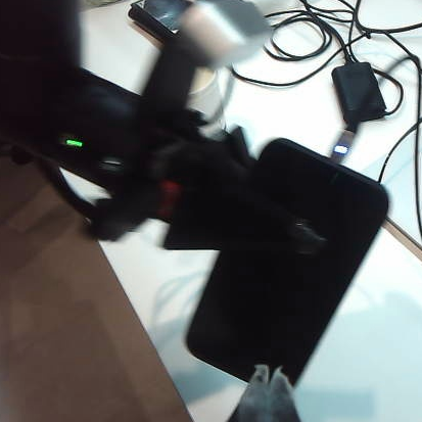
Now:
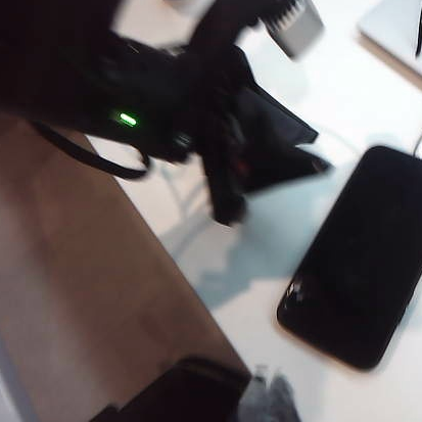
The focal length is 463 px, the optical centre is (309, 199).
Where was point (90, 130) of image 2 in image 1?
moved
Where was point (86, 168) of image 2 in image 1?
[68, 271]
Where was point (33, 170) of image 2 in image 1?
[14, 268]
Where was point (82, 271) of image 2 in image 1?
[43, 379]
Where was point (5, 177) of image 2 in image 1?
out of view
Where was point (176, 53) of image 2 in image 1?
moved
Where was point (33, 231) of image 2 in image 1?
[1, 331]
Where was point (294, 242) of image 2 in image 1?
hidden
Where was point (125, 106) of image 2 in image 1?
moved
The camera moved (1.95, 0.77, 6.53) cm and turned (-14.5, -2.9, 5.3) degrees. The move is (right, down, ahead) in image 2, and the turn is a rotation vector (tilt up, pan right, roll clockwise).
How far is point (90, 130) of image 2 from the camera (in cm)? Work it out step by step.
In image 1: it moved, so can't triangulate
Depth ≈ 24.1 cm
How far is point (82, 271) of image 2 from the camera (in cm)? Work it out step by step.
In image 1: (43, 379)
Lens distortion: small
With the camera's turn undone = (43, 379) rotated by (14.5, 2.9, -5.3) degrees = (100, 271)
Disparity in x = 100 - 82 = 18 px
Pixels from centre = 100 - 309 = -209 px
Depth = (focal length * move right - pixels from centre * move ahead) / disparity = (463 * 1.95 - (-209) * 6.53) / 18 = (902.85 - (-1364.77)) / 18 = 2267.62 / 18 = 126.0 cm
